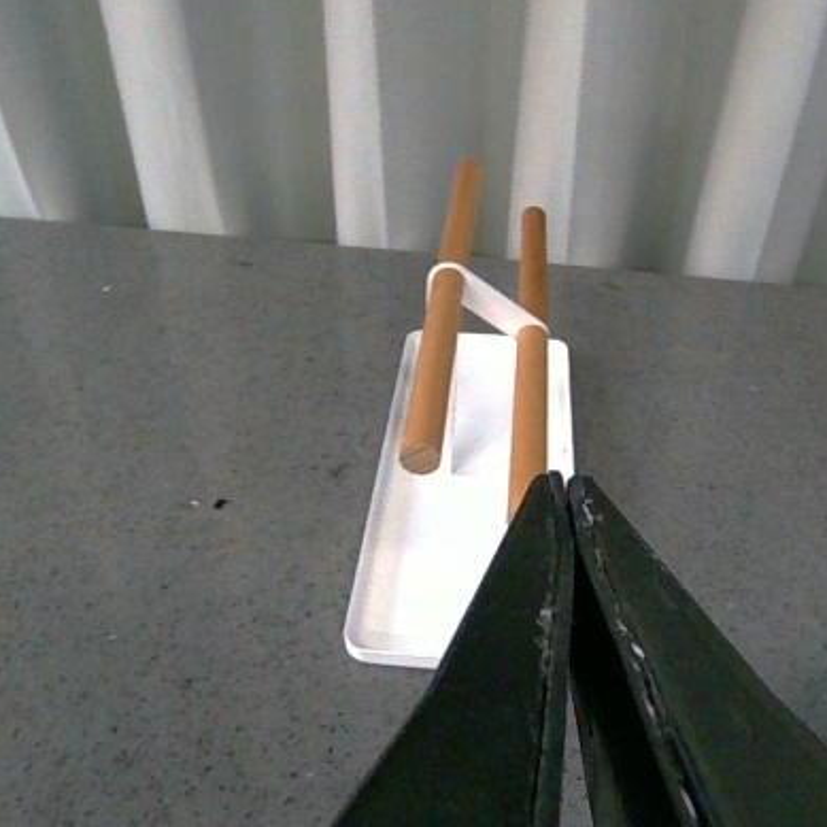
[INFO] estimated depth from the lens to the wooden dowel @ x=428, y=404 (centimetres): 31.2
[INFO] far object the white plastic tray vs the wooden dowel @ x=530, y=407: white plastic tray
